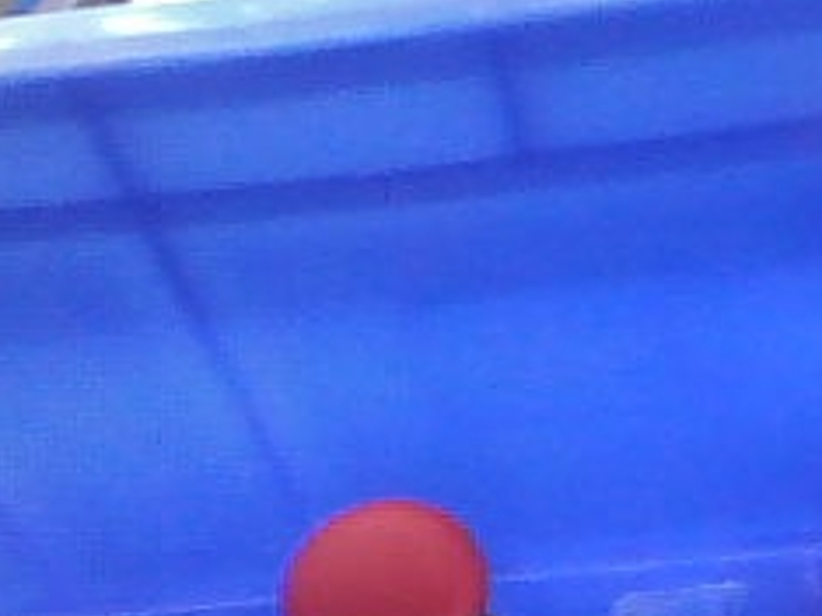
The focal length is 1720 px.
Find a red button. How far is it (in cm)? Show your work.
Location: (386, 582)
Edge pixels: (285, 596), (484, 596)
Apparent size = 484 - 285 = 199 px
True size ~ 3.7 cm
Distance = focal length * true size / apparent size = 1720 * 3.7 / 199 = 32.0 cm
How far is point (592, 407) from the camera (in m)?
0.350
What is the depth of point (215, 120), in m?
0.288
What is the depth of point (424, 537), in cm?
31.8
